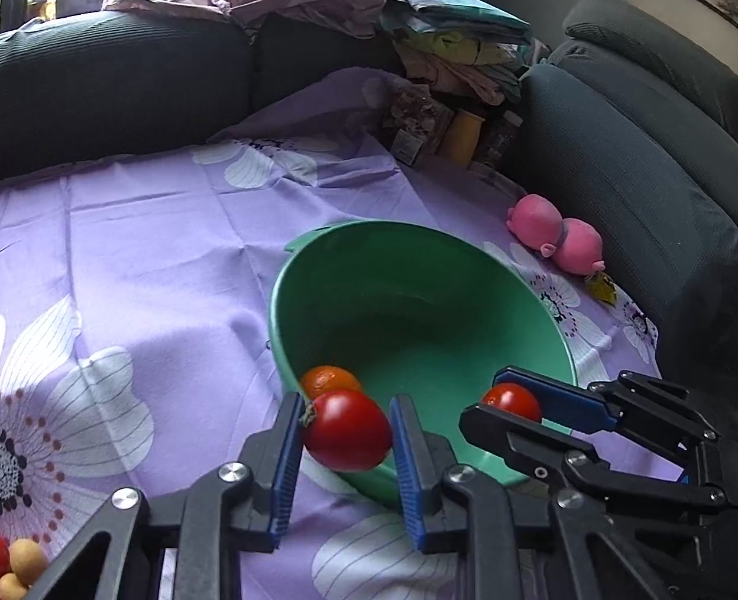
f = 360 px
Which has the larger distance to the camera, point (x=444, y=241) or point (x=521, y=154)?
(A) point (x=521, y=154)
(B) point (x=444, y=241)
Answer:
(A)
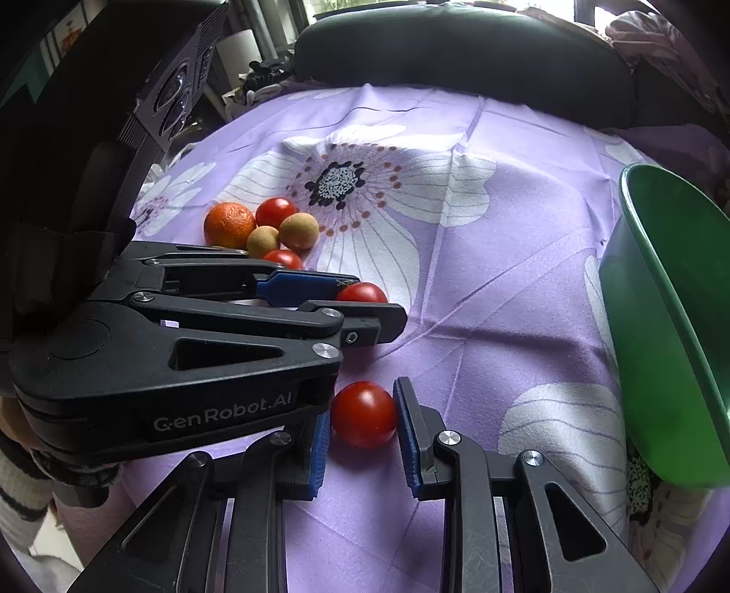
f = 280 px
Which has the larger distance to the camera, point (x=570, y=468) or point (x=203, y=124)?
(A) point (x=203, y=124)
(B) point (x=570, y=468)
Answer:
(A)
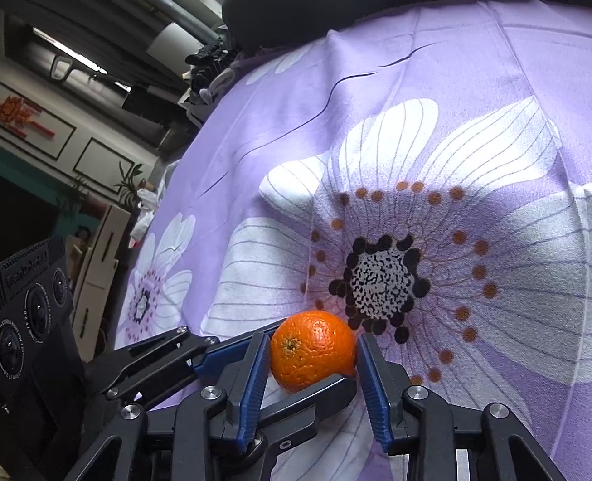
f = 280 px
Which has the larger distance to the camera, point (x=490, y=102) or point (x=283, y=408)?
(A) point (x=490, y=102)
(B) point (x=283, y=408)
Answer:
(A)
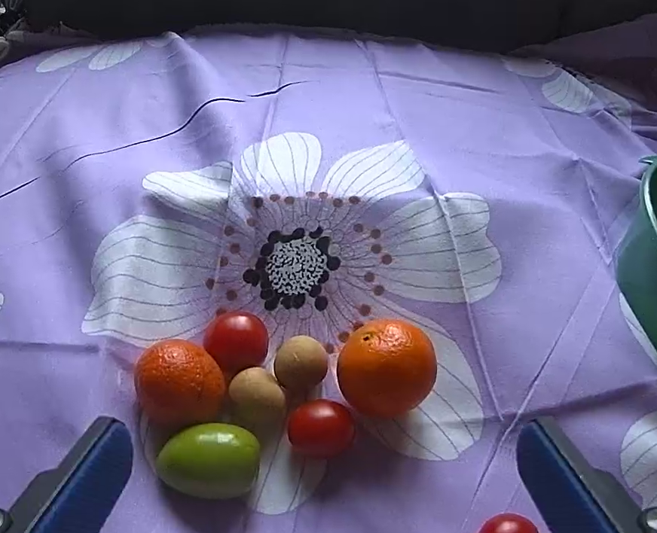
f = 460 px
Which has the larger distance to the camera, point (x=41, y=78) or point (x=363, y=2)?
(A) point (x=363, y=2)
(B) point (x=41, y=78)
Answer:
(A)
